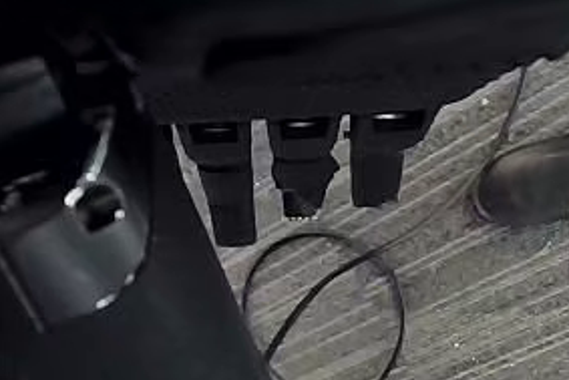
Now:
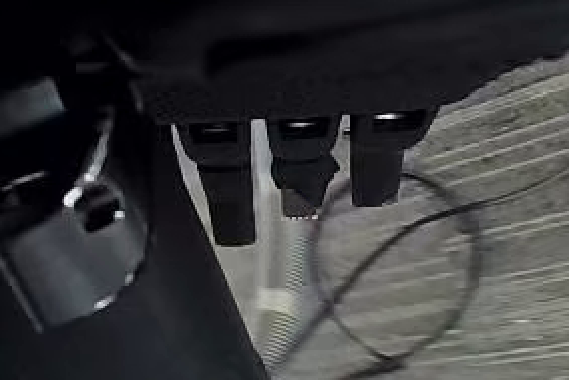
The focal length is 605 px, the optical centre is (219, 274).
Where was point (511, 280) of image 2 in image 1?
[435, 310]
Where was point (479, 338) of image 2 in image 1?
[422, 371]
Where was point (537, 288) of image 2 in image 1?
[460, 311]
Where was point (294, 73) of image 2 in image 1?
on the gripper
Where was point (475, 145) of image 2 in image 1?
hidden
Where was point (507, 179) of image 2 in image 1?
[403, 219]
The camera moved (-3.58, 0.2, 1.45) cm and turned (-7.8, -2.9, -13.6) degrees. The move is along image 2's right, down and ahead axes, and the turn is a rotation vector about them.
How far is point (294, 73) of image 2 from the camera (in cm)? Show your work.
Same point in image 1: it moves with the camera, so can't triangulate
Depth ≈ 6.4 cm
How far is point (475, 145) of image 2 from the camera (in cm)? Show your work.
Same point in image 1: hidden, so can't triangulate
Depth ≈ 54.0 cm
